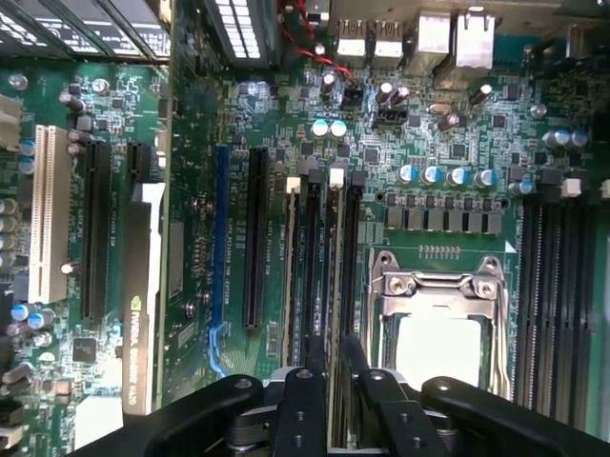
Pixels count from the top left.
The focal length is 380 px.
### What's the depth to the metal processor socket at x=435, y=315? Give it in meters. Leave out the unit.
0.191

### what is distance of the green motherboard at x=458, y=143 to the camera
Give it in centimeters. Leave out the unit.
19.6

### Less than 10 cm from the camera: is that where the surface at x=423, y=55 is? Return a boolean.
False

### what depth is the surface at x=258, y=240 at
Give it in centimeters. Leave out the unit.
19.2

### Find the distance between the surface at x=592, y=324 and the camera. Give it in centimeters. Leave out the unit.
19.7

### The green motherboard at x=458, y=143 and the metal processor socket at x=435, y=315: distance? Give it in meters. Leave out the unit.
0.091

